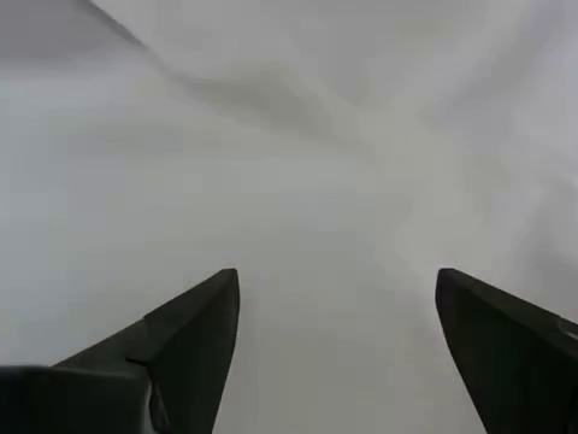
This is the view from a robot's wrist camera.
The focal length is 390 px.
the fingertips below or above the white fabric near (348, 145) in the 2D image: Below.
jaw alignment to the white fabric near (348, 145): Right by 1 cm / up by 3 cm.
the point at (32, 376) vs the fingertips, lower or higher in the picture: Lower.
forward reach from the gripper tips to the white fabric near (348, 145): 8 cm.
